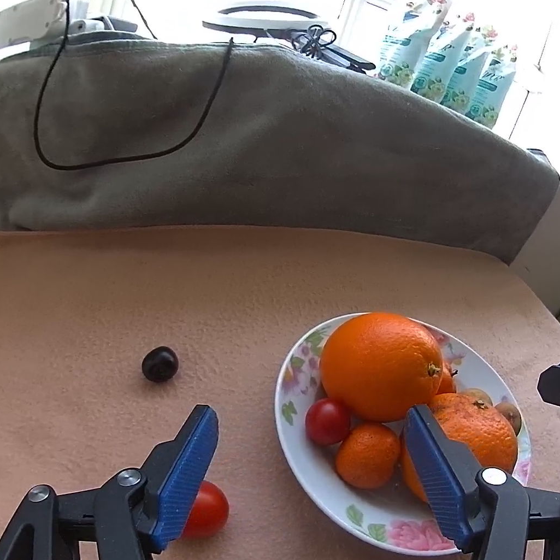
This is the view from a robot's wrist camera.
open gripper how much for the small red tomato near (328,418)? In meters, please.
Close to 0.024m.

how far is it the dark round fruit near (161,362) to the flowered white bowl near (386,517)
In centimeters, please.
Around 15.7cm, point to point.

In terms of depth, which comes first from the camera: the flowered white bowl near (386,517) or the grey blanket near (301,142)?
Pretty sure it's the flowered white bowl.

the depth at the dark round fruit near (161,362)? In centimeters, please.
I'd say 19.1cm.

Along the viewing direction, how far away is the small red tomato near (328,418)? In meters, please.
About 0.170m from the camera.

